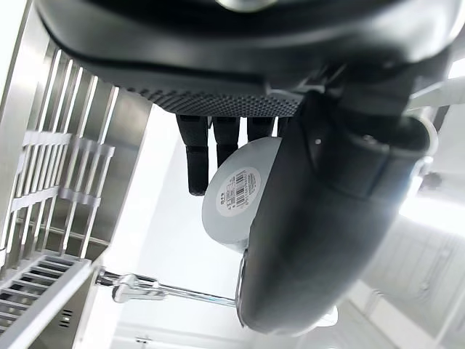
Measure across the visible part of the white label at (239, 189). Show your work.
Actual size ≈ 2.9 cm
Edge pixels: (220, 212), (256, 171)
Size in pixels = √((256 - 220)² + (212 - 171)²) = 55 px
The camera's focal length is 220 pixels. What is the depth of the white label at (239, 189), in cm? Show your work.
Distance from the camera = focal length × actual size / size in pixels = 220 × 2.9 / 55 = 11.6 cm
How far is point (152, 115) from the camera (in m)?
0.484
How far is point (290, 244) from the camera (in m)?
0.051
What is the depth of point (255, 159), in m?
0.115
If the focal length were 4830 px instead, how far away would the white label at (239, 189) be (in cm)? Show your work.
Distance from the camera = focal length × actual size / size in pixels = 4830 × 2.9 / 55 = 254.7 cm
